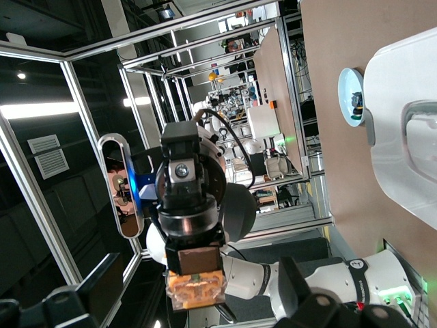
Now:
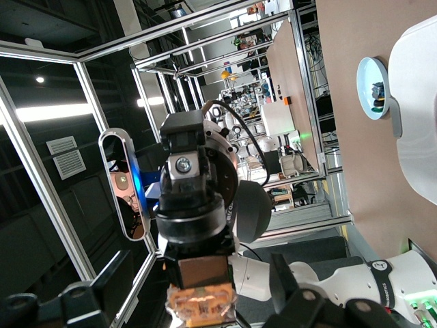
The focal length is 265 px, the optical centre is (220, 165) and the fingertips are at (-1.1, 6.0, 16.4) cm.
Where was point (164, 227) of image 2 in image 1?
[167, 223]
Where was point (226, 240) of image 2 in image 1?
[218, 234]
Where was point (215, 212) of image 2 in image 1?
[209, 211]
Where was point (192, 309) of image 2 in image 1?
[188, 292]
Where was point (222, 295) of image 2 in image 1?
[214, 281]
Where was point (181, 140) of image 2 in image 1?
[179, 148]
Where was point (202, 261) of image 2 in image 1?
[197, 251]
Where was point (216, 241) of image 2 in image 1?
[210, 235]
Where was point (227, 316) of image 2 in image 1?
[217, 298]
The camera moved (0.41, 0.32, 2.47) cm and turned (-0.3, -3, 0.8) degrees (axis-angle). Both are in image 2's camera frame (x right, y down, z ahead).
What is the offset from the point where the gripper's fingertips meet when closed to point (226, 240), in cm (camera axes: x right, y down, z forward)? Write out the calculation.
In image 1: (218, 234)
Lens distortion: small
Corrected for the turn = (218, 234) rotated by (0.3, 3, -0.8) degrees = (233, 233)
Shift in x = 233 − 226 = 7 px, too small to triangulate
Depth ≈ 17.3 cm
Right of the camera = (x − centre x) × depth ÷ focal length = (226 − 220) × 17.3 ÷ 265 = 0.4 cm
Down from the camera = (y − centre y) × depth ÷ focal length = (240 − 165) × 17.3 ÷ 265 = 4.9 cm
From the fingertips = (right, down, depth) − fingertips = (0.4, 4.9, 17.3) − (-1.1, 6.0, 16.4) = (1.5, -1.1, 0.9) cm
Would closing now pinch that exact spot? maybe
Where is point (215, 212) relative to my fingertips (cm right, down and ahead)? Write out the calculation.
In image 1: (209, 211)
Lens distortion: small
Corrected for the turn = (209, 211) rotated by (0.3, 3, -0.8) degrees = (224, 210)
Shift in x = 224 − 215 = 9 px, too small to triangulate
Depth ≈ 16.8 cm
Right of the camera = (x − centre x) × depth ÷ focal length = (215 − 220) × 16.8 ÷ 265 = -0.3 cm
Down from the camera = (y − centre y) × depth ÷ focal length = (212 − 165) × 16.8 ÷ 265 = 3.0 cm
From the fingertips = (right, down, depth) − fingertips = (-0.3, 3.0, 16.8) − (-1.1, 6.0, 16.4) = (0.8, -3.0, 0.4) cm
Would closing now pinch that exact spot? no
